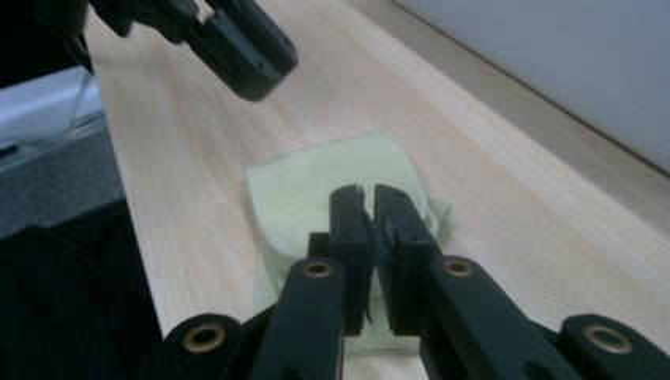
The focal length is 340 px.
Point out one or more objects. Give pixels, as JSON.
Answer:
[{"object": "cloth", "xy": [324, 190]}]

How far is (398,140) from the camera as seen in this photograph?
0.678ft

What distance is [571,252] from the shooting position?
0.16m

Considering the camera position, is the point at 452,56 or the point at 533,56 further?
the point at 452,56

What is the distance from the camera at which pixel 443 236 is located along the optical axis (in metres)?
0.17

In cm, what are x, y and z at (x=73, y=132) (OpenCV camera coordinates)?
(-87.7, -19.3, 114.6)

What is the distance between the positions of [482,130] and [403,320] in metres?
0.17

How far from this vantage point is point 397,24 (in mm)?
274

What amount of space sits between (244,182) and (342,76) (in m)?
0.11

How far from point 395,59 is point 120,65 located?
21.3 centimetres

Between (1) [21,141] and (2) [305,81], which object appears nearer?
(2) [305,81]

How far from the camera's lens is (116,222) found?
12.76 inches

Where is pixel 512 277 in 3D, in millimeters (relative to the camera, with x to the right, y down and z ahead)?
(81, 40, 155)

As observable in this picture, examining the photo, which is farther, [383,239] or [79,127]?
[79,127]

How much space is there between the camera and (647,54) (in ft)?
0.50

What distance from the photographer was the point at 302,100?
23.2cm

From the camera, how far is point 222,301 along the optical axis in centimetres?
15.9

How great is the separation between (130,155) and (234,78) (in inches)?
4.00
